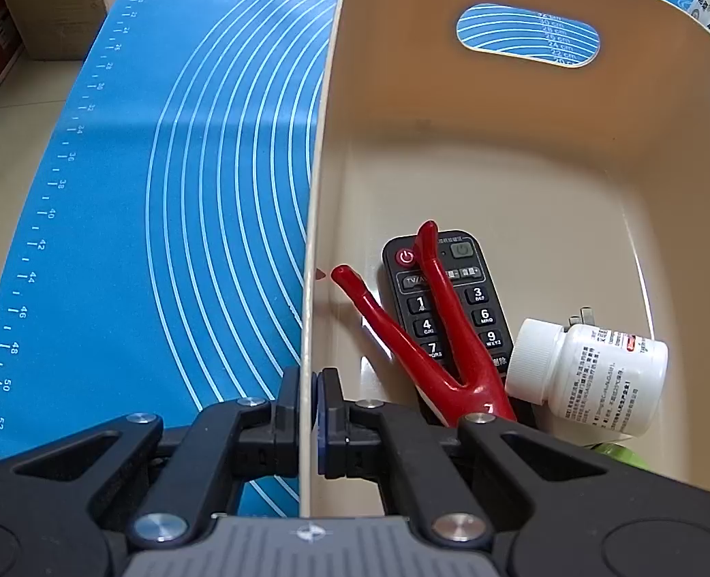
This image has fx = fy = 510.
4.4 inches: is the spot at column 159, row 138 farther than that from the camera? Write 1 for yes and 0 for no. 1
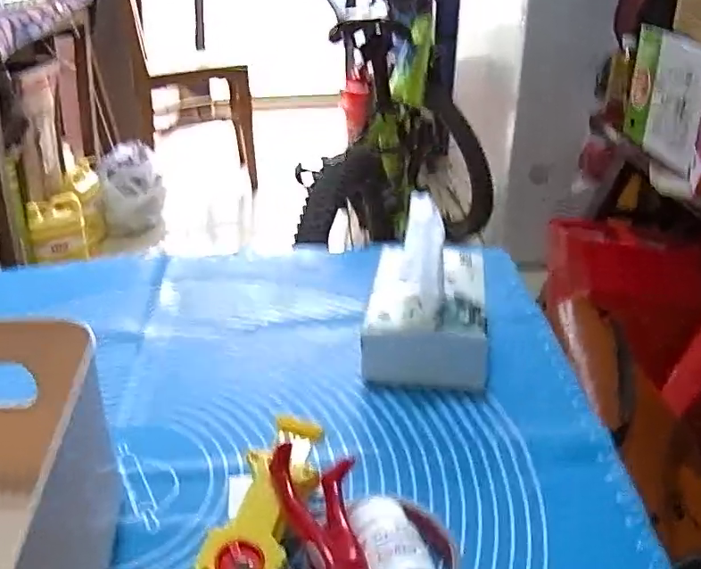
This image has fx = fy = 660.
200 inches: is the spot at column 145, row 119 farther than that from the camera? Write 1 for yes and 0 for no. 0
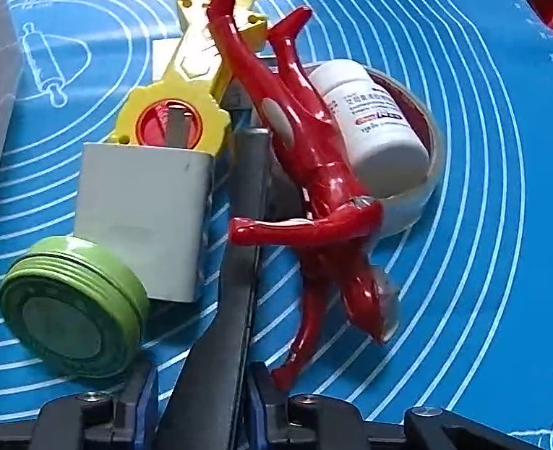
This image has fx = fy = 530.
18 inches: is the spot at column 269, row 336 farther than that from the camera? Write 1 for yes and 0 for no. 0
